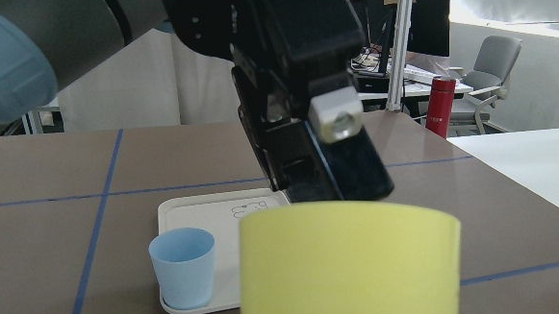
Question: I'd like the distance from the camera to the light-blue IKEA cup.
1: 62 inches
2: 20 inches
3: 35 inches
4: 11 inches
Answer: 2

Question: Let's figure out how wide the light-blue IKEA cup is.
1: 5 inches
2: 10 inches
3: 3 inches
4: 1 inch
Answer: 3

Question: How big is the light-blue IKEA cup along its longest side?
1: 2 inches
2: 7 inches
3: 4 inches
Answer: 3

